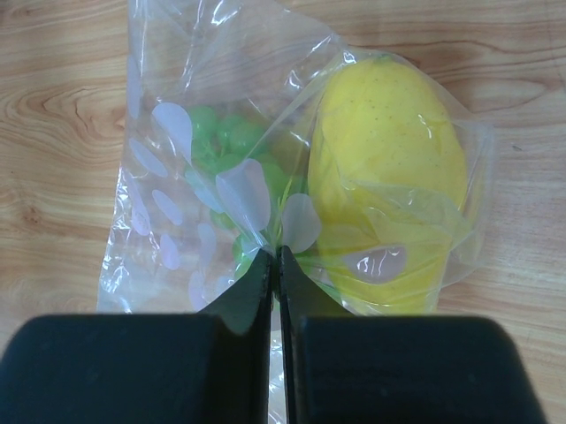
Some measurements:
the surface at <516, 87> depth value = 14 cm.
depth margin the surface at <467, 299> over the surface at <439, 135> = 5 cm.
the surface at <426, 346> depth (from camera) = 3 cm.
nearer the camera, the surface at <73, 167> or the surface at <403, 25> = The surface at <403, 25>.
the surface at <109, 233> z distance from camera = 29 cm.
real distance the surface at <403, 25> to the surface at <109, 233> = 26 cm.
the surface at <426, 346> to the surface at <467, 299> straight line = 17 cm.
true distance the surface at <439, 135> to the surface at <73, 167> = 28 cm.
